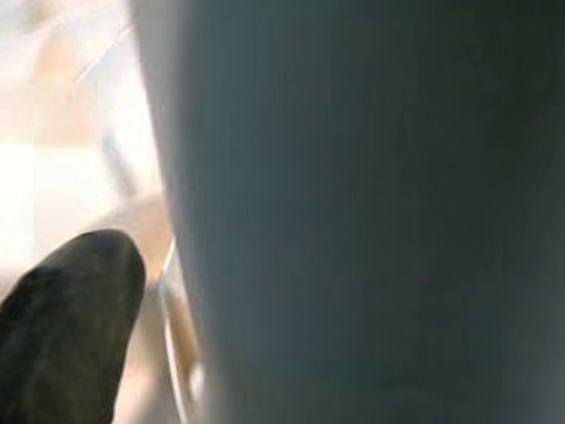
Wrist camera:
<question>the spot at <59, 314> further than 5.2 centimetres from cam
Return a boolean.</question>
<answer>True</answer>
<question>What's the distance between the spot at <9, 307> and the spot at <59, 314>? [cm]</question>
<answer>Somewhere around 0.7 centimetres.</answer>
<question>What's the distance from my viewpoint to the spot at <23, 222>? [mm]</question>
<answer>178 millimetres.</answer>
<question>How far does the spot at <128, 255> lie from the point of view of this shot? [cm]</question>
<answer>9.1 centimetres from the camera.</answer>
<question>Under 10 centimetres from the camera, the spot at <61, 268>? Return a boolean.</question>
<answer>True</answer>
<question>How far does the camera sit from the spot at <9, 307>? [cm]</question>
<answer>Roughly 7.1 centimetres.</answer>
